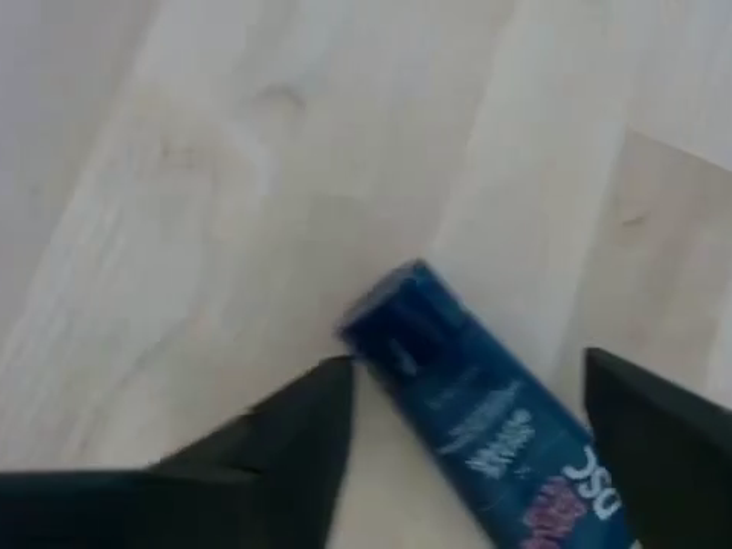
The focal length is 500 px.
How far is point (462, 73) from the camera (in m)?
0.14
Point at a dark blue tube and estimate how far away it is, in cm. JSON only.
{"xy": [481, 415], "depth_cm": 10.5}
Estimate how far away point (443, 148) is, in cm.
13.7
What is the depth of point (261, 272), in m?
0.13
